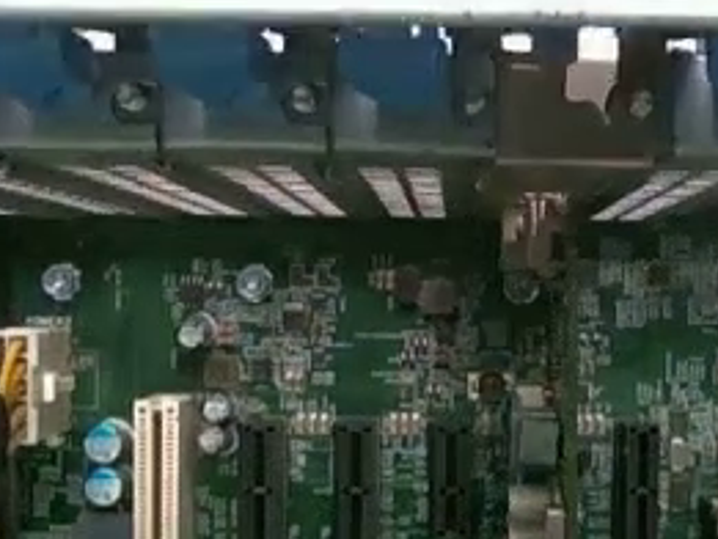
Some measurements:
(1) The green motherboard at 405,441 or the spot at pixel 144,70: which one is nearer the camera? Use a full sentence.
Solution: Comparing the green motherboard at 405,441 with the spot at pixel 144,70, the nearer to the camera is the spot at pixel 144,70.
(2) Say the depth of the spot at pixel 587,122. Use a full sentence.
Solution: The distance between the lens and the spot at pixel 587,122 is 13.2 cm.
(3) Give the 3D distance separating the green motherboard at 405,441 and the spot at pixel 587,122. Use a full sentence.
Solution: The actual distance between the green motherboard at 405,441 and the spot at pixel 587,122 is close to 12.3 cm.
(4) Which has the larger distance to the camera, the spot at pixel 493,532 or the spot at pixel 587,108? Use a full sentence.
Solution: Between the spot at pixel 493,532 and the spot at pixel 587,108, the one lying at greater depth is the spot at pixel 493,532.
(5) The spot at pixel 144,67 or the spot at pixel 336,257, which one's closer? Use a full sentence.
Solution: The nearer to the camera, of the spot at pixel 336,257 and the spot at pixel 144,67, is the spot at pixel 144,67.
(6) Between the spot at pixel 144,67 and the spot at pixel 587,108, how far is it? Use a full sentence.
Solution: The straight-line distance between the spot at pixel 587,108 and the spot at pixel 144,67 is 5.3 cm.
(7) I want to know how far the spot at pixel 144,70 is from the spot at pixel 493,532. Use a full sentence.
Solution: A string stretched from the spot at pixel 144,70 to the spot at pixel 493,532 would measure 14.4 cm.
